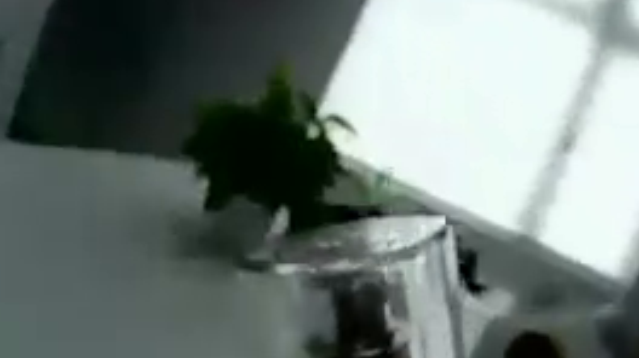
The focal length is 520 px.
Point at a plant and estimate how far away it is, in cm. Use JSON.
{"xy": [265, 151], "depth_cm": 101.5}
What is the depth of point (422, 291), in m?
0.10
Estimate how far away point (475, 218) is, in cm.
232.7
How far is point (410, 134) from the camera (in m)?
2.42
